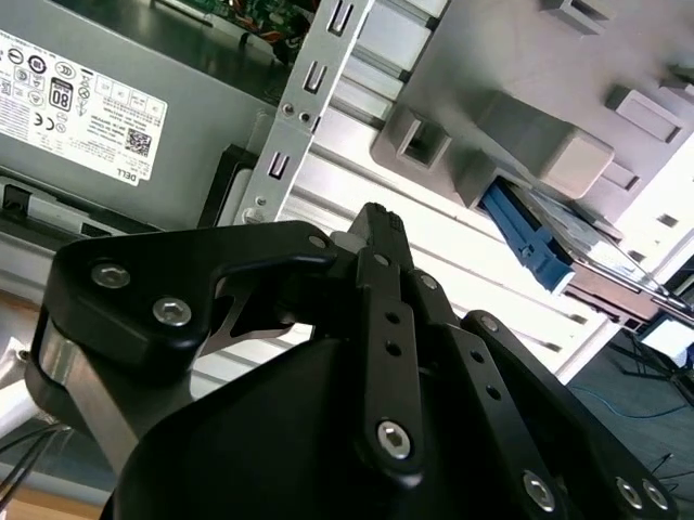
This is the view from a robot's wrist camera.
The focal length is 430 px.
Which is farther out, the spot at (121,362) or the spot at (566,342)?
A. the spot at (566,342)
B. the spot at (121,362)

A.

Which is farther out, the spot at (139,215) or the spot at (200,342)?
A. the spot at (200,342)
B. the spot at (139,215)

B.

Which is farther out, the spot at (675,346) or the spot at (315,164)?
A. the spot at (675,346)
B. the spot at (315,164)

B.

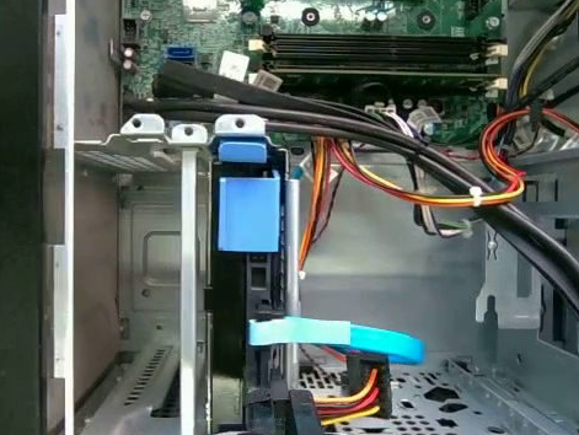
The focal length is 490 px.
Which is farther out, the spot at (247,256) or the spot at (78,247)?
A. the spot at (247,256)
B. the spot at (78,247)

B.

Which is farther out, the spot at (425,242) or the spot at (352,339)?
A. the spot at (352,339)
B. the spot at (425,242)

B.

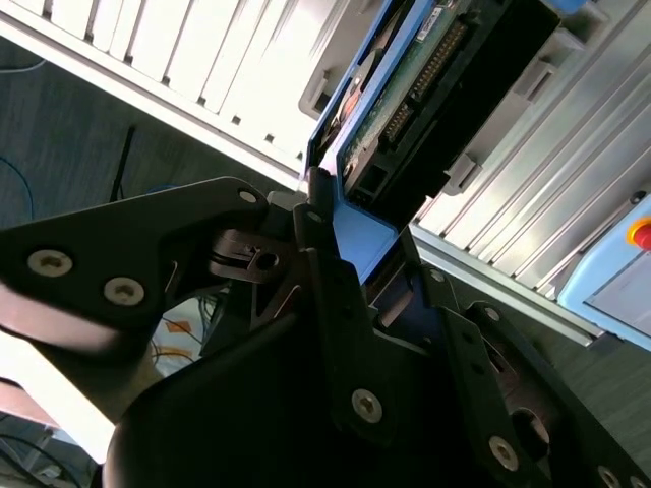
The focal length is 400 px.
Which is farther out, the spot at (336,279) or the spot at (419,192)?
A. the spot at (336,279)
B. the spot at (419,192)

B.

Which is farther out, the spot at (157,186) or the spot at (238,67)?
A. the spot at (238,67)
B. the spot at (157,186)

B.

